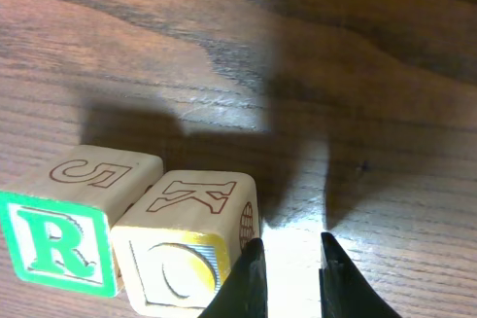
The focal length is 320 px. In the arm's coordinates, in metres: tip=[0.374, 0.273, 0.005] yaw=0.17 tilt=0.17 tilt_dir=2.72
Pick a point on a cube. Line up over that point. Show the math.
Cube: pixel (60, 207)
Spot straight below the gripper: (288, 237)
Offset right in the picture ~ -0.052 m
Offset up in the picture ~ 0.025 m
Picture right, in the arm's axes = (cos(yaw), sin(yaw)) = (cos(0.17), sin(0.17)) = (0.986, 0.169)
Picture up, in the arm's axes = (-sin(yaw), cos(yaw)) = (-0.169, 0.986)
Move = offset right * picture right + offset up * picture up = -0.052 * (0.986, 0.169) + 0.025 * (-0.169, 0.986) = (-0.055, 0.016) m
New position = tip + move = (0.374, 0.273) + (-0.055, 0.016) = (0.319, 0.289) m
Length of the move = sqrt((-0.055)**2 + 0.016**2) = 0.057 m
Already lined up (within 0.02 m)? 0.057 >= 0.02, so no
